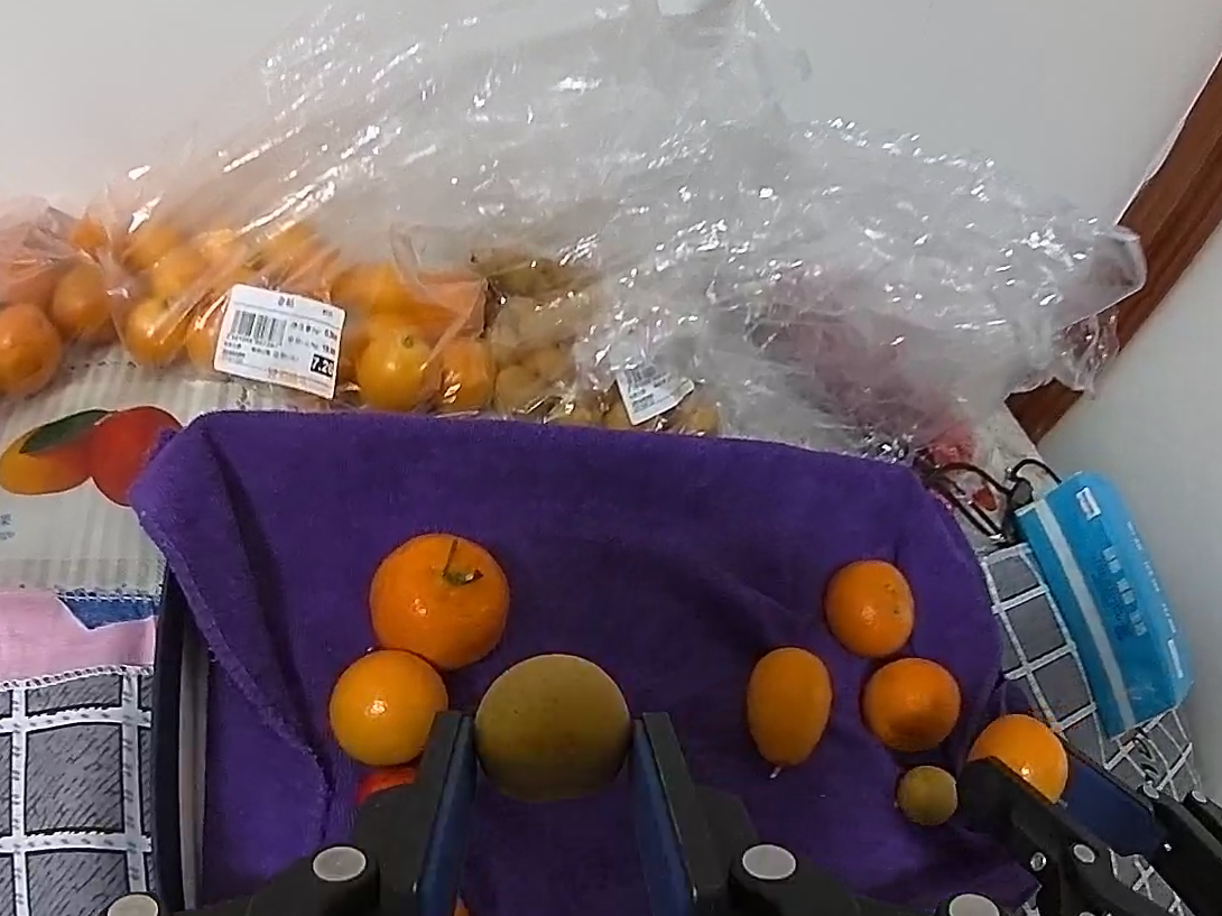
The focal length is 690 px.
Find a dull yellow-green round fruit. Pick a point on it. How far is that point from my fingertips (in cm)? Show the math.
Where the fingertips would meet: pixel (548, 738), depth ≈ 13.1 cm
Dull yellow-green round fruit: pixel (552, 728), depth ≈ 11.1 cm
Forward = object depth - fingertip depth = 11.1 - 13.1 = -2.0 cm
Right of the fingertips ≈ 0.1 cm
Down from the fingertips ≈ -0.7 cm
Distance = √(forward² + right² + down²) = √((-2.0)² + 0.1² + (-0.7)²) = 2.1 cm
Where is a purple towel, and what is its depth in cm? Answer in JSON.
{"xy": [664, 561], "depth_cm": 27.1}
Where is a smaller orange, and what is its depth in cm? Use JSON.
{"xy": [913, 697], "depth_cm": 23.6}
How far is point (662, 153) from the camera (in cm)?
25.3
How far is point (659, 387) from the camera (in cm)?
29.2
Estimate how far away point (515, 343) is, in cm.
28.5
